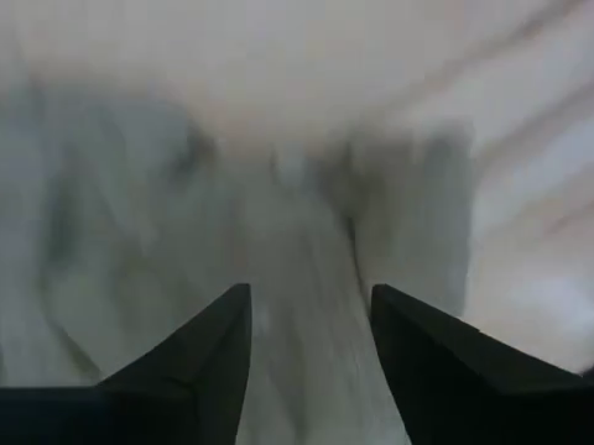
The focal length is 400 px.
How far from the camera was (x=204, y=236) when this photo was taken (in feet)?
0.603

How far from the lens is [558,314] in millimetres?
287

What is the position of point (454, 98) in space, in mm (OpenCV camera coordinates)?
(85, -68, 224)

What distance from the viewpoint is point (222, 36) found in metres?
0.184

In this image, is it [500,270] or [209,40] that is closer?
[209,40]

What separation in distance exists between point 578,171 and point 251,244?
21.2 centimetres

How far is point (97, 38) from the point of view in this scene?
171 millimetres

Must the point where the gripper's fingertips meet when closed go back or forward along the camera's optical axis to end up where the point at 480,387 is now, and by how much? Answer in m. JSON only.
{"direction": "back", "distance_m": 0.050}

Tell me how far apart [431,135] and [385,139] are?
0.028 meters

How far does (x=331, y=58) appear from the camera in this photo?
7.89 inches

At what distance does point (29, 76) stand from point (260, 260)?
0.131m

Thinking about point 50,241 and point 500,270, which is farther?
point 500,270

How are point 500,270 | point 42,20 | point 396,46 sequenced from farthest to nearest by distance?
point 500,270 → point 396,46 → point 42,20

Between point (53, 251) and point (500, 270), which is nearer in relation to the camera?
point (53, 251)

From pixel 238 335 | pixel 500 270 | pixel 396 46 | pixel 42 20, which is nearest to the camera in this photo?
pixel 238 335

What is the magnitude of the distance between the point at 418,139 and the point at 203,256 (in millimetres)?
131

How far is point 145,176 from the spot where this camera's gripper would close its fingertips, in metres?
0.099

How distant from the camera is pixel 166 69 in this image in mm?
181

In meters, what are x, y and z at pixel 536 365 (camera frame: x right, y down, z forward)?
(0.037, 0.022, 0.065)

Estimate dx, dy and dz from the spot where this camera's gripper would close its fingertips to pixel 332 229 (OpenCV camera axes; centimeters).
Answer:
(1.5, -1.7, 9.1)

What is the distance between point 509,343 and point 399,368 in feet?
0.770

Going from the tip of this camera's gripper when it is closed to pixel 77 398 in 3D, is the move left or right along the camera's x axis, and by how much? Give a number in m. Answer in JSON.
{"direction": "left", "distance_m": 0.022}

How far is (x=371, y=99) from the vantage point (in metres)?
0.211

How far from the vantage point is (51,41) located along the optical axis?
6.53 inches

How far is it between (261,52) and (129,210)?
0.097 m

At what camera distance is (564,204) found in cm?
26.3

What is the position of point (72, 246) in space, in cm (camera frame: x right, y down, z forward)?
(-10.1, 1.1, 17.3)
